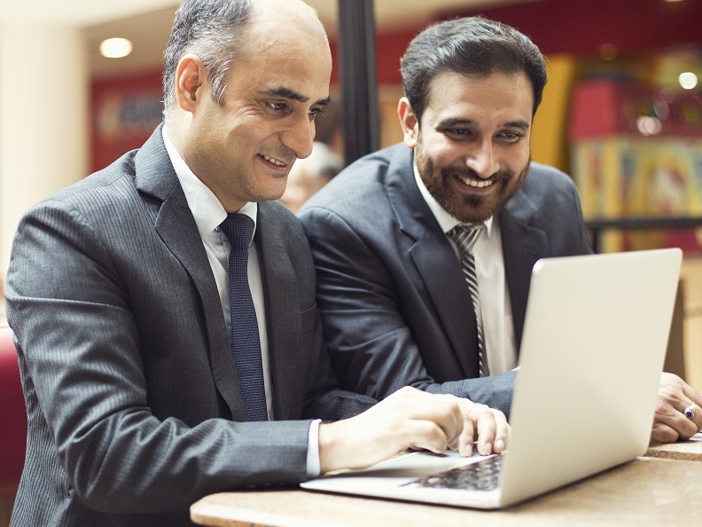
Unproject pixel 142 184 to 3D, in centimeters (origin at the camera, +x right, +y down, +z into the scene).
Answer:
(-31, -12, 143)

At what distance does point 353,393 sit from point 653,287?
70 cm

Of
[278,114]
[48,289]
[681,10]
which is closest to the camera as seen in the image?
[48,289]

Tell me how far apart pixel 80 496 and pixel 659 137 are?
18.6 ft

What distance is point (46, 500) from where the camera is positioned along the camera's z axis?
135 centimetres

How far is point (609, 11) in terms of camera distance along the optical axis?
598 cm

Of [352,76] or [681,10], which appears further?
[681,10]

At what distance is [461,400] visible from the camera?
134 cm

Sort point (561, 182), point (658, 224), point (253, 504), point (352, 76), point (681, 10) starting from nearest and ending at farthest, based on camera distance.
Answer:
point (253, 504)
point (561, 182)
point (352, 76)
point (658, 224)
point (681, 10)

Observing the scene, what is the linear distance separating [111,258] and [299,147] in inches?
14.5

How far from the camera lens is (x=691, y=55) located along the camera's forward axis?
5.99 m

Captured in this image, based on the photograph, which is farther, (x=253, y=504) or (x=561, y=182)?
(x=561, y=182)

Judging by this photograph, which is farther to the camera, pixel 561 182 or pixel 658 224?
pixel 658 224

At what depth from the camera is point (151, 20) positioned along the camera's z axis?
569 cm

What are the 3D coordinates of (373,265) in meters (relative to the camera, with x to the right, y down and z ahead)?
(0.04, 0.00, 1.87)

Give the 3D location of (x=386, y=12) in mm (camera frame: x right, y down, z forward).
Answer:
(224, -1600, 6024)

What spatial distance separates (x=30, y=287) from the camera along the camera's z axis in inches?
49.7

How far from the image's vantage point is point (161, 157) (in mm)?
1477

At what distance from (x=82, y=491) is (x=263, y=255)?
0.54 meters

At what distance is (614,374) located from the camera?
1.11 m

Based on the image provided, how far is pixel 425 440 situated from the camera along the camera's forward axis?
3.72ft

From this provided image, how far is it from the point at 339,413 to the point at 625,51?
507 cm

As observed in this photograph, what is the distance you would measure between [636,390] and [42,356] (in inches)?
29.8
